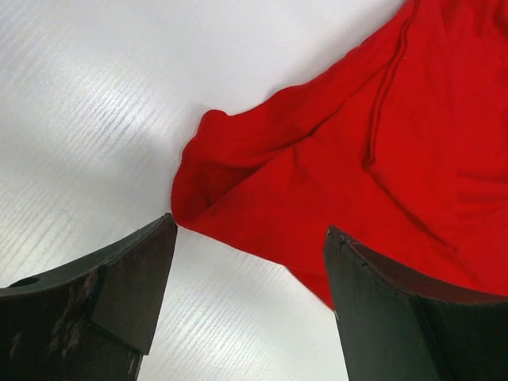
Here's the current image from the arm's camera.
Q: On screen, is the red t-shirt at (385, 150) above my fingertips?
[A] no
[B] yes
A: B
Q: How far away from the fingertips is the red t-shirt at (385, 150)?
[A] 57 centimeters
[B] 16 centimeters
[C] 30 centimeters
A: B
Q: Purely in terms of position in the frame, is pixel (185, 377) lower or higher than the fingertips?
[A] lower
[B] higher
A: A
